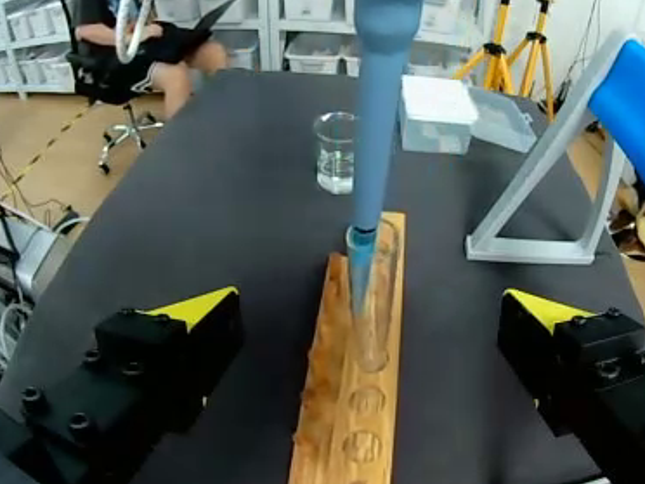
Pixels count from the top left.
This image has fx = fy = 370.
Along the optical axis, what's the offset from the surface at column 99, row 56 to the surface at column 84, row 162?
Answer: ~50.7 cm
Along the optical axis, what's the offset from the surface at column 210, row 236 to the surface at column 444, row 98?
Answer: ~8.4 cm
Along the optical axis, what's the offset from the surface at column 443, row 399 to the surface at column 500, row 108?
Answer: ~26.6 cm
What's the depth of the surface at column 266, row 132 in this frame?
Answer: ~54.7 cm
